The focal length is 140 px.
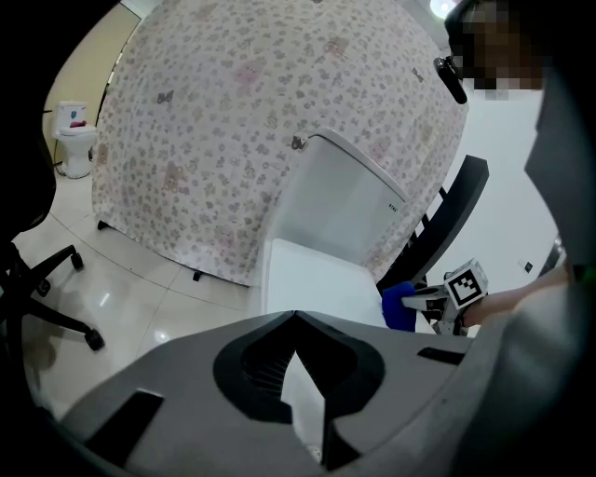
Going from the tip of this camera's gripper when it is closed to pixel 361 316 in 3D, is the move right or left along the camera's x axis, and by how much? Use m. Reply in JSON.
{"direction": "right", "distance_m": 0.138}

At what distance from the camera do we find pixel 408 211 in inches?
28.84

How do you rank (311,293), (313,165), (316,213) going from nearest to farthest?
1. (311,293)
2. (313,165)
3. (316,213)

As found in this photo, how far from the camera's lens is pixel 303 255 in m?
0.342

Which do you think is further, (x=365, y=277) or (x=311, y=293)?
(x=365, y=277)

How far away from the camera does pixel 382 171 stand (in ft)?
1.068

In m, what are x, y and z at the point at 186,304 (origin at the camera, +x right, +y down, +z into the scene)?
(-0.467, 0.280, 0.461)

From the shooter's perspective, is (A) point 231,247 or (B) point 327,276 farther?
(A) point 231,247

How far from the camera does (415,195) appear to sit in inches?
26.89

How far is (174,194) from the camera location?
0.475m

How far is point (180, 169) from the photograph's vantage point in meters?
0.434

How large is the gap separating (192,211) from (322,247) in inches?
22.38

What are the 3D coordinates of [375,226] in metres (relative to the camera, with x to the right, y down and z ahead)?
(0.247, -0.033, 0.421)

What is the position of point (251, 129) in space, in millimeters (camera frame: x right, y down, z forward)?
(-168, -386, 416)

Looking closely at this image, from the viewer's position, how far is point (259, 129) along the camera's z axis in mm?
419

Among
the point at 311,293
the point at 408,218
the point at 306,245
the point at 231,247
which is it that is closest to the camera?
the point at 311,293

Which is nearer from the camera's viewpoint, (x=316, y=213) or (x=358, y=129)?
(x=316, y=213)

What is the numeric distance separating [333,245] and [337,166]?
0.229 m

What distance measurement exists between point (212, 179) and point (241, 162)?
0.447ft

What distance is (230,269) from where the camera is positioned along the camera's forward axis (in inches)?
25.96

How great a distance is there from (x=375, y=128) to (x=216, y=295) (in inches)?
40.13

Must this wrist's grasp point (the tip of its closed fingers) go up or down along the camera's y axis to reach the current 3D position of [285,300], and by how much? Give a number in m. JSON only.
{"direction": "down", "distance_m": 0.056}

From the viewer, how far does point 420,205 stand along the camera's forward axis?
71.4 cm

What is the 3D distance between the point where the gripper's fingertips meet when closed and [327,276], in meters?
0.234

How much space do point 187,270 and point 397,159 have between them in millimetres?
1150

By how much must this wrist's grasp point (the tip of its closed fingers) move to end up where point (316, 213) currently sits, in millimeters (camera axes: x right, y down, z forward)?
(37, -115, 256)

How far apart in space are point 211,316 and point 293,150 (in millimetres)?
735
